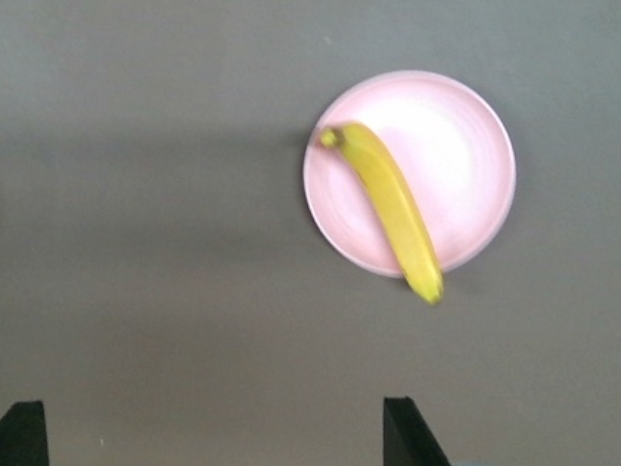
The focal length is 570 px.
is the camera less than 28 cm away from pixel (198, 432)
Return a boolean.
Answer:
False
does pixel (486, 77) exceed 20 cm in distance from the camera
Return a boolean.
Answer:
True
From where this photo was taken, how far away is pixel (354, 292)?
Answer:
61.7 cm.
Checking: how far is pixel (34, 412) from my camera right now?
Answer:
14.3 cm.
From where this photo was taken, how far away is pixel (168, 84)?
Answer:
57.1 cm.
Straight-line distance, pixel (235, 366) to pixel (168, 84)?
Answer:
31.7 cm.
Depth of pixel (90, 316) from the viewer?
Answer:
63.9 cm.
